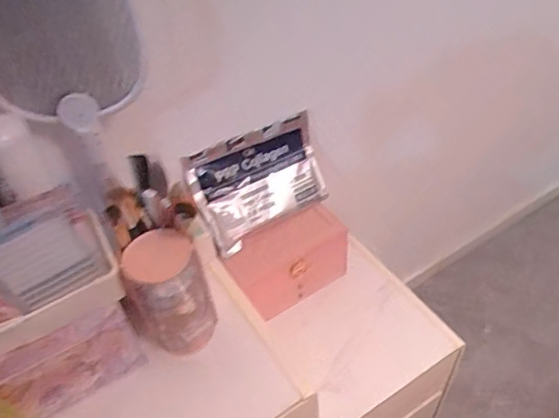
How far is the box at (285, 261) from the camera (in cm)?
89.9
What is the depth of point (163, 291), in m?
0.634
